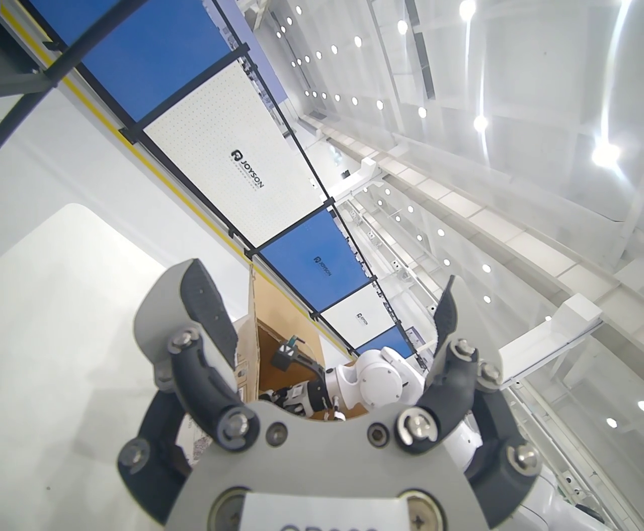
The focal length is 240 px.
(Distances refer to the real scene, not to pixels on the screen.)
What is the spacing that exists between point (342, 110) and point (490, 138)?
7155 mm

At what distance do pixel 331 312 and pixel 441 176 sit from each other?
8.371 meters

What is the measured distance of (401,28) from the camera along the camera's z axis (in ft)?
23.299

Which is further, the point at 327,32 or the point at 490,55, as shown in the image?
the point at 327,32

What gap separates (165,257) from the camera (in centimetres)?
147.9

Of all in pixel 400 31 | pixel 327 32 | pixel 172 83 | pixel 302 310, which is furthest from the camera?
pixel 327 32

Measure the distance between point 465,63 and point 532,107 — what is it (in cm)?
228.2

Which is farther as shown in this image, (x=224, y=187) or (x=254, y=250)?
(x=254, y=250)

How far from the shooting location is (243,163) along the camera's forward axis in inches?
87.34

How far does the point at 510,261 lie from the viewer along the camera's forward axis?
803.7 centimetres

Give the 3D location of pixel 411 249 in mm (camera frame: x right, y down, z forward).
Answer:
(3598, -705, 10442)

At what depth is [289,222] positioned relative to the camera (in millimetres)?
2699

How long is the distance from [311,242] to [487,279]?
8653 millimetres

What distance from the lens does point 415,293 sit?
913.9cm

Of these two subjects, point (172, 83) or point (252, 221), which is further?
point (252, 221)

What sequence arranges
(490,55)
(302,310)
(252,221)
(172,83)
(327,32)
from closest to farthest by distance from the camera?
(172,83)
(252,221)
(302,310)
(490,55)
(327,32)

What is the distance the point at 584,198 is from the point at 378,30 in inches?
328.46

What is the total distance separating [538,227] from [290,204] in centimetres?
873.7

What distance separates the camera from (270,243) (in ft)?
9.154

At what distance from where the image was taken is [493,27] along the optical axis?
5324mm

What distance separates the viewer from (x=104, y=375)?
1.053ft

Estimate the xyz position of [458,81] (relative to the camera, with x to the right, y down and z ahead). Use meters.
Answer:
(3.929, -5.595, 6.945)

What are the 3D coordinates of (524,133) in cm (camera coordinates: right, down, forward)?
(547.6, -372.8, 635.1)
